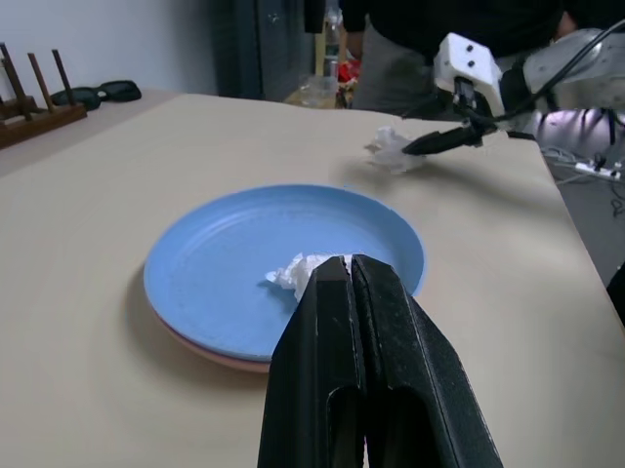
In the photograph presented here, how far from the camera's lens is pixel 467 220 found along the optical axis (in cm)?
35.6

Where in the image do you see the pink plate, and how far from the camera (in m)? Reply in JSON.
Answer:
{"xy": [234, 363], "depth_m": 0.209}

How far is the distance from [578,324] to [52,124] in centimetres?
68.2

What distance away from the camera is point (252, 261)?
0.295m

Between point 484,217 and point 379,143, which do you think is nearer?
point 484,217

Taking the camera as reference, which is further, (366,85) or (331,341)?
(366,85)

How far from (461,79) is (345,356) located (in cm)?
36.4

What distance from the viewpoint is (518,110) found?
0.370 meters

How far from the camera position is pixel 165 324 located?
221mm

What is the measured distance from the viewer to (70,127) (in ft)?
1.900

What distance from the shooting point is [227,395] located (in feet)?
0.675

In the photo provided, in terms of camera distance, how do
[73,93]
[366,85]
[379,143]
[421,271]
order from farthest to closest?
[366,85], [73,93], [379,143], [421,271]

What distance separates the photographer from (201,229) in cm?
32.2

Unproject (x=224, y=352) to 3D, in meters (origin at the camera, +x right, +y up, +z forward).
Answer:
(-0.048, -0.062, 0.208)

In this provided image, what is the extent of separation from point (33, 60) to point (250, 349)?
565mm

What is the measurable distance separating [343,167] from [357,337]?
1.299 feet

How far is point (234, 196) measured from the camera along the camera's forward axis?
34.9 centimetres

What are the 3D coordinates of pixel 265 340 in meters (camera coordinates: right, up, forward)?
(-0.029, -0.062, 0.231)
